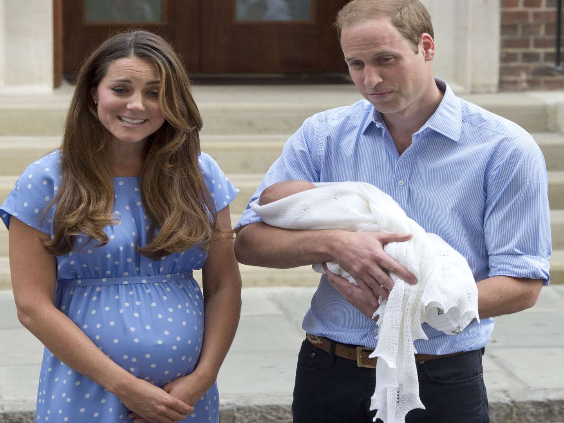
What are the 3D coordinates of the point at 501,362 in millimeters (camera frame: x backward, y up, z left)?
(-9435, -782, -1132)

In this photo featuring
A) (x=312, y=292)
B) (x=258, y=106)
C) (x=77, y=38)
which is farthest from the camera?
(x=77, y=38)

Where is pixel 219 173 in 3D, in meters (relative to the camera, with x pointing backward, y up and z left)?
(-5.39, 0.11, 0.19)

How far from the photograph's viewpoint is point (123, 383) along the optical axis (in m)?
4.77

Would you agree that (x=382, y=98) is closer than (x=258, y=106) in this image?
Yes

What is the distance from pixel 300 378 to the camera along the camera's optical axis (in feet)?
16.8

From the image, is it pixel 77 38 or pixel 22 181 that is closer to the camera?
pixel 22 181

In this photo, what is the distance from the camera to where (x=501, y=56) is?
16558 millimetres

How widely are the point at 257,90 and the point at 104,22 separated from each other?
2791 mm

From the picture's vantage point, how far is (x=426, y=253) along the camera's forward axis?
14.3ft

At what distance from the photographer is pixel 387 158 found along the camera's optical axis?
4.85 metres

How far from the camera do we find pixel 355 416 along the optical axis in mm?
4863

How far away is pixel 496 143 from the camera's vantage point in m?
4.61

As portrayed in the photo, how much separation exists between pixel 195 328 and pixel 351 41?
1.03 m

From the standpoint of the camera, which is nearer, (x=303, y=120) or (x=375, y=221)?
(x=375, y=221)

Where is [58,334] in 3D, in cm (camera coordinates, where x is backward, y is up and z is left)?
(-476, -32, 58)

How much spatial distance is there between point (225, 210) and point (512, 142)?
1.10 metres

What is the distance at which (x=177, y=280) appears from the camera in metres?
5.20

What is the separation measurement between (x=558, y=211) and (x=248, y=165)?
94.5 inches

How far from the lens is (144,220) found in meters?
5.00

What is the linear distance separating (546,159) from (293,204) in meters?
10.1

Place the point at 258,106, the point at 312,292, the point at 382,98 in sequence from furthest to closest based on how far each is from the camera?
the point at 258,106 → the point at 312,292 → the point at 382,98

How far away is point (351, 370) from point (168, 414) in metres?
0.50
